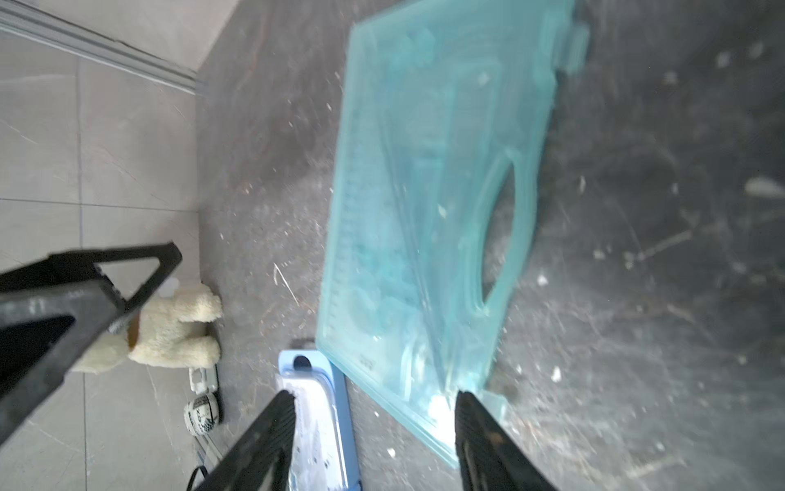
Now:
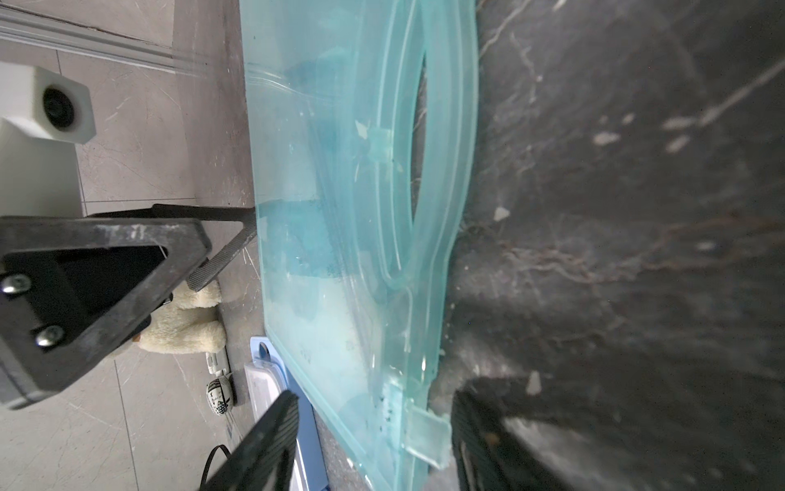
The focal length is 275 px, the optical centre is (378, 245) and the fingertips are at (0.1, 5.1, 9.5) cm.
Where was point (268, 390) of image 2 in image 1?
[305, 397]
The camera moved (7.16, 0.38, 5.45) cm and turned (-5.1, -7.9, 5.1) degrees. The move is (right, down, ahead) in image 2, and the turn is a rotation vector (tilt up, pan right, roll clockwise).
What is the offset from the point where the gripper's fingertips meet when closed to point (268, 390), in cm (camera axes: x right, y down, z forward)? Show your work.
Same point in image 1: (305, 397)
Lens distortion: small
With the camera's turn undone = (305, 397) rotated by (5.1, 7.9, -5.1) degrees = (358, 367)
Shift in x = 358 - 268 = 90 px
Pixels from centre = 358 - 378 = -20 px
Depth = (focal length · move right - pixels from centre · move ahead) / shift = (275 · 7.16 - (-20) · 5.45) / 90 = (1969 - (-109)) / 90 = 2078 / 90 = 23.1 cm
Right of the camera ≈ -9.2 cm
Down from the camera ≈ 11.3 cm
Offset = (right, down, depth) - fingertips = (-9.2, 11.3, 23.1) - (0.1, 5.1, 9.5) = (-9.3, 6.2, 13.6) cm
If I closed now, would that point be between the fingertips? no
